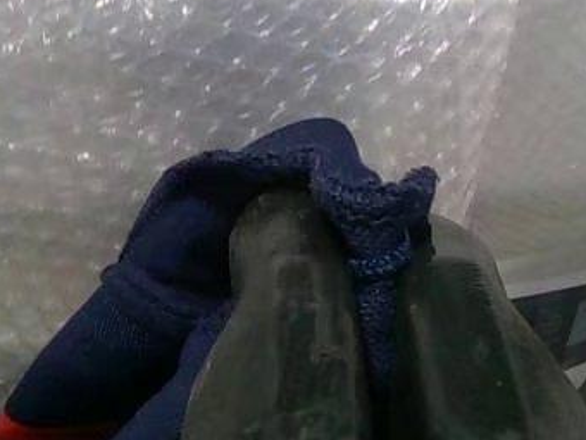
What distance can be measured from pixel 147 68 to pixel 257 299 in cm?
11.4

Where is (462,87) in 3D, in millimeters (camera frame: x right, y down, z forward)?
(47, -36, 188)

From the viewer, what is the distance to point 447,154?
0.196 meters

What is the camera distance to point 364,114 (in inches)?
7.29

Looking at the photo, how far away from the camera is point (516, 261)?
0.389 meters

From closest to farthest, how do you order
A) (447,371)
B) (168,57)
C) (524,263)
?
(447,371)
(168,57)
(524,263)

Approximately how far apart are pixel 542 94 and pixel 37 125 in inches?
7.07

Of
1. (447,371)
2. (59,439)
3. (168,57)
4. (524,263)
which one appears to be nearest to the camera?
(447,371)

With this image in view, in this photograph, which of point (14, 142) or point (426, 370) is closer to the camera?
point (426, 370)

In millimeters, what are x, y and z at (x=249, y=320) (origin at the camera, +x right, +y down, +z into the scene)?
(-4, 9, 67)

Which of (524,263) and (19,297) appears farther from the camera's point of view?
(524,263)

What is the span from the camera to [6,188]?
17.8 cm

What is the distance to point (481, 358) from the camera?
0.208 feet

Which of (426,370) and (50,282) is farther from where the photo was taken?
(50,282)

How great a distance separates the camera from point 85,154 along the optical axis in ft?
0.580

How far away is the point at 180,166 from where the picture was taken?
0.116 metres

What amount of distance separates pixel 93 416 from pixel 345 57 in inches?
4.07

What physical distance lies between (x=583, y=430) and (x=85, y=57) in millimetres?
138

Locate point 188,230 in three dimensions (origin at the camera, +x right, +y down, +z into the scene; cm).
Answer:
(-1.6, 0.2, 11.4)

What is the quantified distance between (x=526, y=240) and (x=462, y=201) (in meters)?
0.170

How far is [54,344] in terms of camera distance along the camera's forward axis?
0.423 ft

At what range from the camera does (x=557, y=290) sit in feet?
1.482

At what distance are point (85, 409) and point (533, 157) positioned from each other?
0.718 feet
